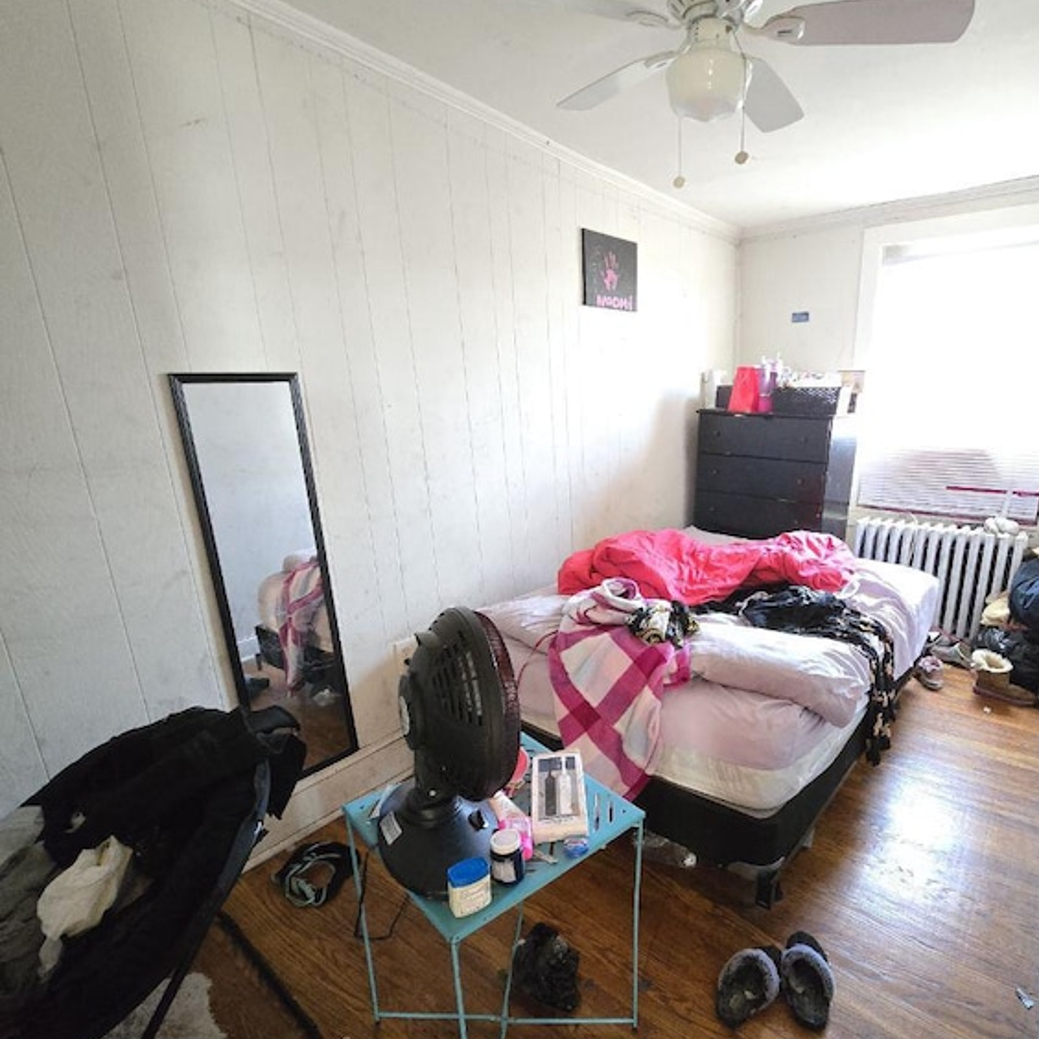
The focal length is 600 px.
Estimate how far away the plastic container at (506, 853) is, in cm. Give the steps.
Endpoints: (507, 828), (507, 885)
True size: about 10.7 cm
Size in the image = 885 - 828 = 57 px
Depth = focal length * true size / size in the image = 600 * 10.7 / 57 = 112.6 cm
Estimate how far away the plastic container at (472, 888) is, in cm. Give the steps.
Endpoints: (469, 858), (469, 917)
True size: about 10.1 cm
Size in the image = 917 - 858 = 59 px
Depth = focal length * true size / size in the image = 600 * 10.1 / 59 = 102.7 cm
